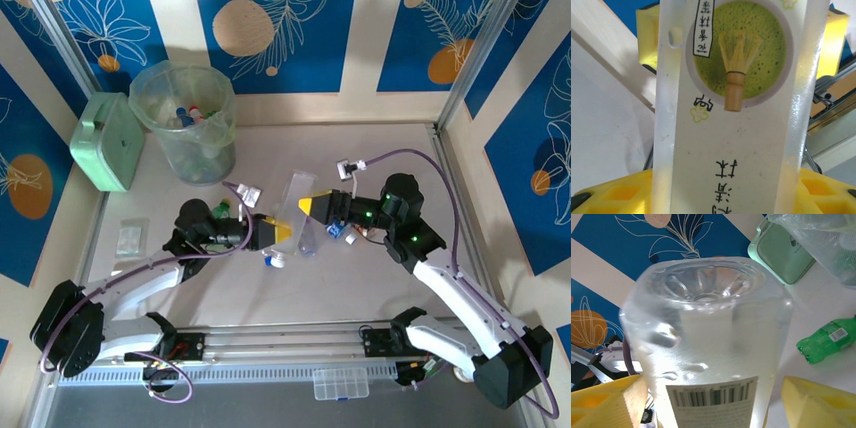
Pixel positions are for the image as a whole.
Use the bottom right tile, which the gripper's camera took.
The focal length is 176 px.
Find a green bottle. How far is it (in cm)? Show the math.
Location: (829, 341)
Opposite edges: (823, 326), (837, 352)
Span in the image = √((837 - 823)² + (352 - 326)²) = 30 px
Actual span ≈ 6.1 cm
Depth = focal length × actual span / span in the image = 176 × 6.1 / 30 = 35.8 cm
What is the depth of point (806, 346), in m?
0.40
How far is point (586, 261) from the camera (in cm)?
62.4
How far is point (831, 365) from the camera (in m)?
0.39
